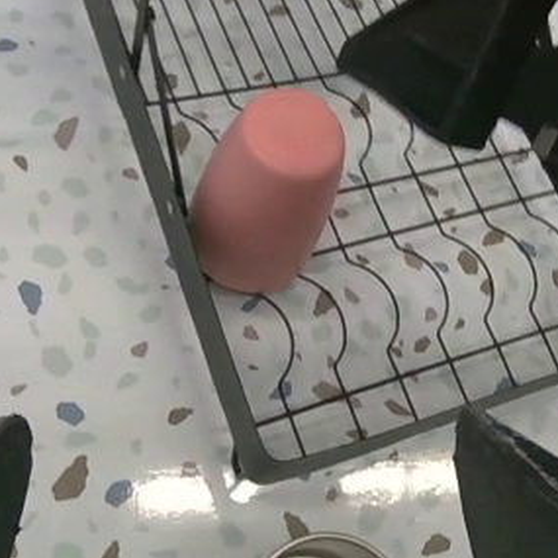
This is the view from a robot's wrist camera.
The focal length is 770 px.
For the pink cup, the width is 0.07 m.
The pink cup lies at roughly 0.37 m from the camera.
